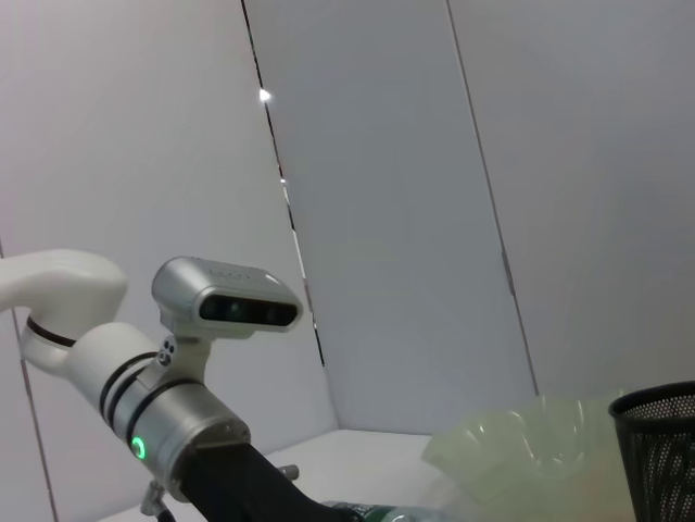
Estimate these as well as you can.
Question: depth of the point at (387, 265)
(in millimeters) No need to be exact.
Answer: 857

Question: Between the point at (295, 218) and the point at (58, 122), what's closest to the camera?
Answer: point at (58, 122)

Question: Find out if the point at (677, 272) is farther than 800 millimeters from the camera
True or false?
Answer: false

